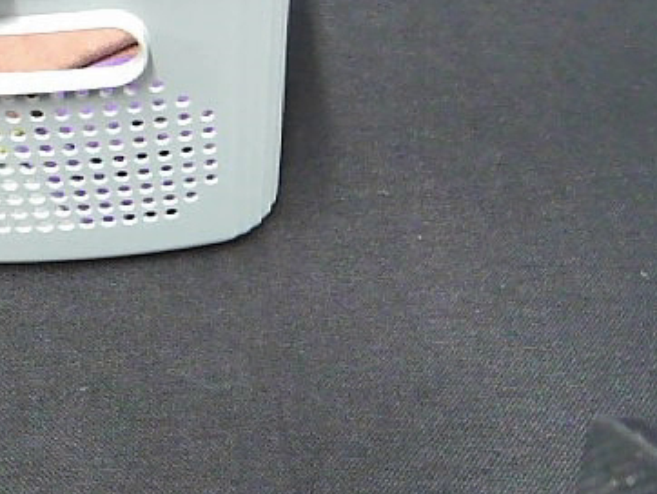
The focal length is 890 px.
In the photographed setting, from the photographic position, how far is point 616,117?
0.515m

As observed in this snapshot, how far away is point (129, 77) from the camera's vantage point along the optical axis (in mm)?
337

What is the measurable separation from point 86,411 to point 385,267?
15.8cm

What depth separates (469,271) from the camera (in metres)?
0.442

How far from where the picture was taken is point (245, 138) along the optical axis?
0.389 meters

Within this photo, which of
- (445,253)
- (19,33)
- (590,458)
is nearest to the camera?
(590,458)

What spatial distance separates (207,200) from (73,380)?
10.2cm

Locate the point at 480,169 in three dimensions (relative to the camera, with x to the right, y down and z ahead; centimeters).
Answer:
(7.9, -4.1, 48.6)

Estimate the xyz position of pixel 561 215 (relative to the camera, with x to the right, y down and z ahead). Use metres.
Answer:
(0.116, -0.016, 0.469)

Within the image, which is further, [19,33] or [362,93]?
[362,93]

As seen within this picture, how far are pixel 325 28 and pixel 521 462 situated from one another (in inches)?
11.68

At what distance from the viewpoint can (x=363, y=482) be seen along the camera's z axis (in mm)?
371

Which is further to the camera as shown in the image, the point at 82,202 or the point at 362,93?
the point at 362,93

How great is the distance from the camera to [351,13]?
1.867 feet

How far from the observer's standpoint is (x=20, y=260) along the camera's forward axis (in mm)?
426

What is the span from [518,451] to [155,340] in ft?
0.540

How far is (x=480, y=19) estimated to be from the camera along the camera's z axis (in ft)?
1.871

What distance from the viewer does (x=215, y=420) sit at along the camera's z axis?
38.3cm

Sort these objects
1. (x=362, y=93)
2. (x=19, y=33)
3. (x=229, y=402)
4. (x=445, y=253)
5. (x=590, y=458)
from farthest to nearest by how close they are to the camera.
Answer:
(x=362, y=93) → (x=445, y=253) → (x=229, y=402) → (x=19, y=33) → (x=590, y=458)

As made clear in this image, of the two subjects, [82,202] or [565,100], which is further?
[565,100]

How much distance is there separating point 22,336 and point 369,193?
18.9 centimetres

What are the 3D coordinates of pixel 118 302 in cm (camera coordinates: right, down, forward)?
(-10.0, 2.7, 42.0)

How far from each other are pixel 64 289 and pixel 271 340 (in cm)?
10.5
